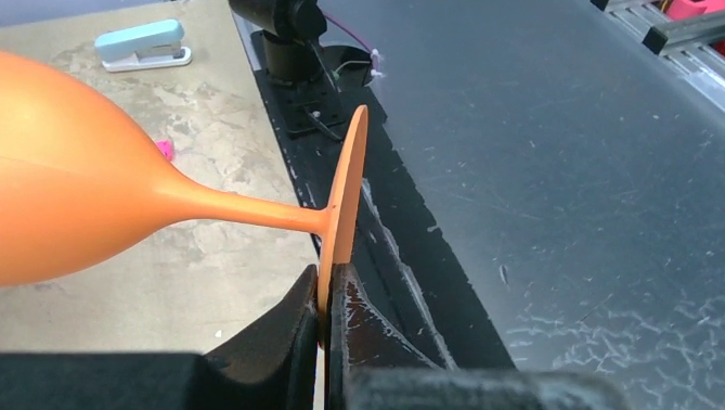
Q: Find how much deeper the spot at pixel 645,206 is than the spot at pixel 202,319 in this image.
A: 0.077 meters
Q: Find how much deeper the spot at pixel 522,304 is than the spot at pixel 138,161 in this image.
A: 0.254 meters
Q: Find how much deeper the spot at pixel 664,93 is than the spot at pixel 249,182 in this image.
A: 0.095 meters
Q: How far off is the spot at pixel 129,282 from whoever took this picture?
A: 0.399 meters
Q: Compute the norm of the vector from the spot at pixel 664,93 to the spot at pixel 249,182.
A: 0.506 meters
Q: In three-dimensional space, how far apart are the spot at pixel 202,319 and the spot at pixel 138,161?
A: 0.275 meters
